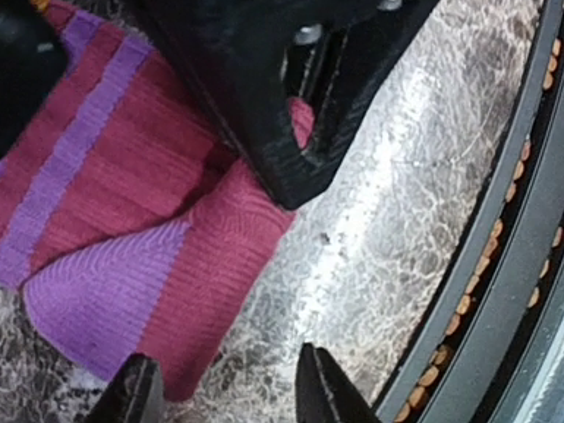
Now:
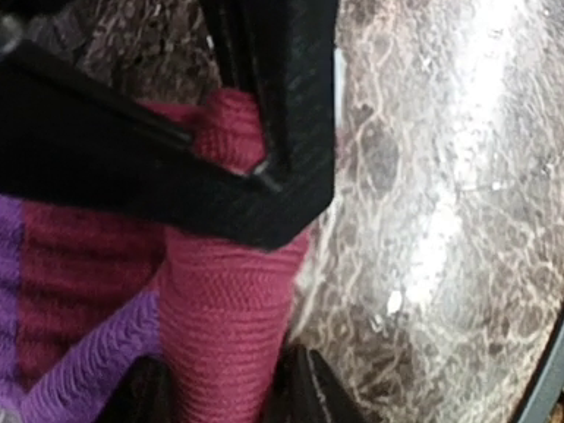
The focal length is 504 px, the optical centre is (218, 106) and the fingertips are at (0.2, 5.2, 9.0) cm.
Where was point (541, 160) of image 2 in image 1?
[447, 155]
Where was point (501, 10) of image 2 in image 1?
[437, 58]
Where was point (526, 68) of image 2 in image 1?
[446, 96]
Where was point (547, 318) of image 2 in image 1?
[440, 264]
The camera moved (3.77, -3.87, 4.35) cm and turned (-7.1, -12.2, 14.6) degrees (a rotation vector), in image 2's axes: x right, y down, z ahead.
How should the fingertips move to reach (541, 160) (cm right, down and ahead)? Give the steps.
Same point in image 1: (447, 155)
Lens distortion: noticeable, but triangulation still works here
Without the rotation = (447, 155) rotated by (7.1, 12.2, -14.6) degrees = (590, 13)
Shift in y = 13 − 160 = -147 px
Pixels from centre = 13 − 106 = -93 px
Depth = (focal length × move down − pixels from centre × move ahead) / shift = (504 × (-3.87) − (-93) × 4.35) / (-147) = (-1950.48 − (-404.55)) / (-147) = -1545.93 / (-147) = 10.5 cm
Right of the camera ≈ 7.9 cm
Down from the camera ≈ 1.3 cm
Offset = (right, down, depth) − fingertips = (7.9, 1.3, 10.5) − (0.2, 5.2, 9.0) = (7.7, -3.9, 1.5) cm
Between the fingers? no
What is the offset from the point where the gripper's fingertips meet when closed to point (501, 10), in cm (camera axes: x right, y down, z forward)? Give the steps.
Same point in image 1: (437, 58)
Lens distortion: noticeable, but triangulation still works here
Without the rotation = (437, 58) rotated by (7.1, 12.2, -14.6) degrees = (556, -94)
Shift in y = -94 − 10 = -104 px
Pixels from centre = -94 − 106 = -200 px
Depth = (focal length × move down − pixels from centre × move ahead) / shift = (504 × (-3.87) − (-200) × 4.35) / (-104) = (-1950.48 − (-870)) / (-104) = -1080.48 / (-104) = 10.4 cm
Right of the camera ≈ 6.6 cm
Down from the camera ≈ -2.2 cm
Offset = (right, down, depth) − fingertips = (6.6, -2.2, 10.4) − (0.2, 5.2, 9.0) = (6.4, -7.4, 1.4) cm
Between the fingers? no
